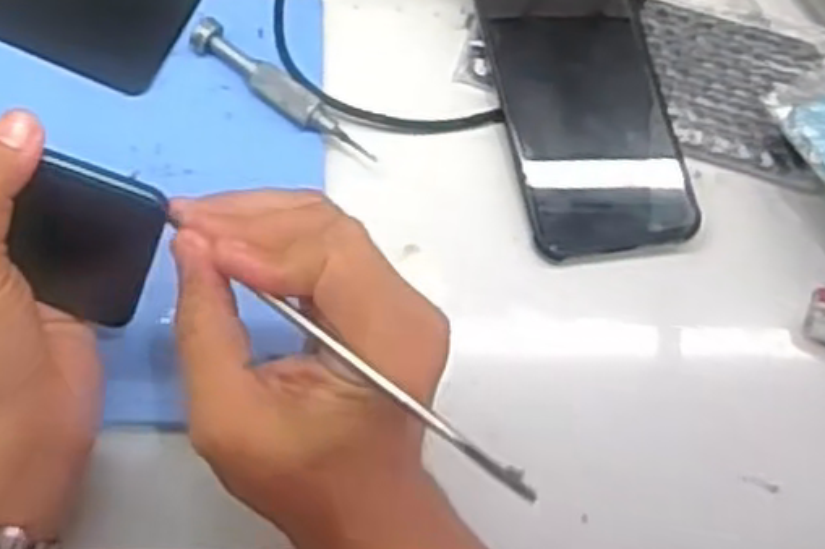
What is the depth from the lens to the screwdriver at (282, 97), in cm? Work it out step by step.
Opposite edges: (191, 36), (373, 159)
True size across the line of sight ≈ 10.6 cm
Apparent size = sqrt((373 - 191)^2 + (159 - 36)^2) = 220 px
Focal length ≈ 1080 px
Depth = focal length * true size / apparent size = 1080 * 10.6 / 220 = 52.0 cm
